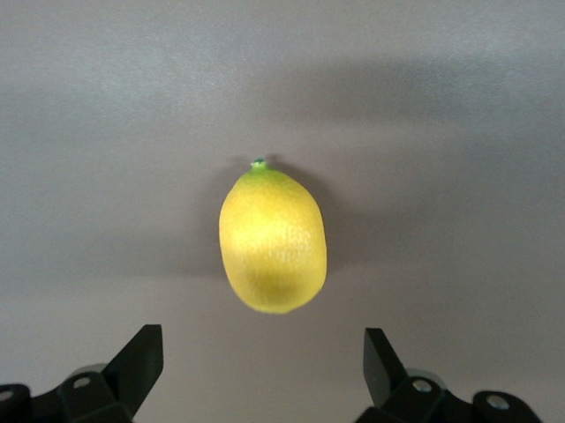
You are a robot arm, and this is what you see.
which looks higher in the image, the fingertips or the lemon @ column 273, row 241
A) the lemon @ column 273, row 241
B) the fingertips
A) the lemon @ column 273, row 241
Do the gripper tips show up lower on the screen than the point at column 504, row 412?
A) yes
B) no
B) no
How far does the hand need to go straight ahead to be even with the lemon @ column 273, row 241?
0.019 metres
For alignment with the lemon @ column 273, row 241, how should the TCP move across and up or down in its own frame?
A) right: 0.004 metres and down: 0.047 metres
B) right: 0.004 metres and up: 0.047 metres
B) right: 0.004 metres and up: 0.047 metres
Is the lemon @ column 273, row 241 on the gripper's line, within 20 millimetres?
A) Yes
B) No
B) No
